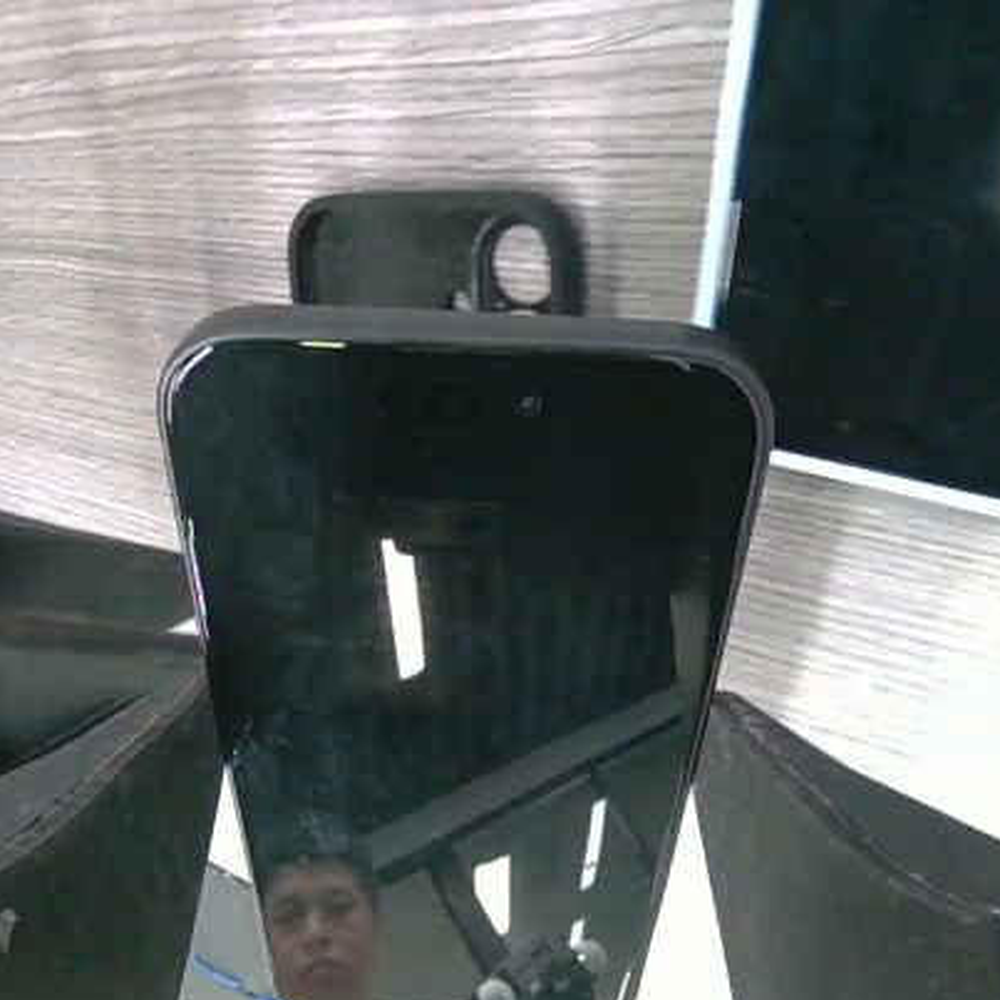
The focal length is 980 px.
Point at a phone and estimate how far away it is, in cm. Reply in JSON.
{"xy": [462, 527], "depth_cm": 12.4}
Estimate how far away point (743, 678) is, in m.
0.218
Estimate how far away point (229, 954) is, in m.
0.399
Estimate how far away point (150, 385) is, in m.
0.294
